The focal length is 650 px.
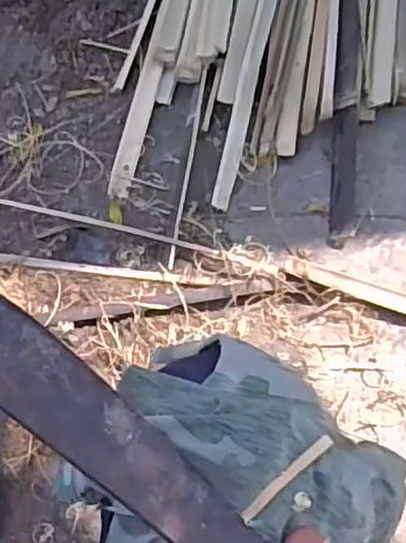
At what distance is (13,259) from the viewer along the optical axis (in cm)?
91.7

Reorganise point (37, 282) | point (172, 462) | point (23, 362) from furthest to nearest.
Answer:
point (37, 282)
point (172, 462)
point (23, 362)

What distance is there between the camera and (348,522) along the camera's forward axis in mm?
391

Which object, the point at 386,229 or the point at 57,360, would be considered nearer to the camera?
the point at 57,360

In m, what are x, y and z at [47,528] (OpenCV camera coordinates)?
(-0.202, 0.336, 0.793)

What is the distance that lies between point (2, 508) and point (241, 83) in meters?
0.718

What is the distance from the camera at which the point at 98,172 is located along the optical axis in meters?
1.000

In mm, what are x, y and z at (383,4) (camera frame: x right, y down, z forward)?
(273, -408, 1120)

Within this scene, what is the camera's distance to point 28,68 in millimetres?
1057

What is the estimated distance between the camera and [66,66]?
3.499 feet

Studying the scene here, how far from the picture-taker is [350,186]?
1.002 metres

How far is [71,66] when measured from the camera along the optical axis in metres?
1.065

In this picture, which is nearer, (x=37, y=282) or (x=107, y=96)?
(x=37, y=282)

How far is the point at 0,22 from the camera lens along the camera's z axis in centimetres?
107.6

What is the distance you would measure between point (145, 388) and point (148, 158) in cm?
70.9

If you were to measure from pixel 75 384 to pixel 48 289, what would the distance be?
23.94 inches

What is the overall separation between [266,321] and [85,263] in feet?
0.892

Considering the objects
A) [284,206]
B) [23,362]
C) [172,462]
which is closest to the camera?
[23,362]

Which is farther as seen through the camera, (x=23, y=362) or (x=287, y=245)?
(x=287, y=245)

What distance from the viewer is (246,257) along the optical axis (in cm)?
91.7

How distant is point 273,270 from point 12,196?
400 millimetres

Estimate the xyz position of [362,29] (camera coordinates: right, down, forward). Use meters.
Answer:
(0.237, -0.364, 1.090)

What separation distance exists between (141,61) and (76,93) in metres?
0.113
